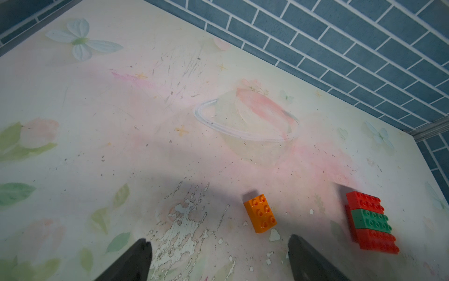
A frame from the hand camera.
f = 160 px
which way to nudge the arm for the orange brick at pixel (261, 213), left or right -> Right
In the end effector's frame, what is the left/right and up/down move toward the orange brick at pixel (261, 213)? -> 65 mm right, 104 mm down
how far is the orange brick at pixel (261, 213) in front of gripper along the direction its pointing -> Approximately 114 mm
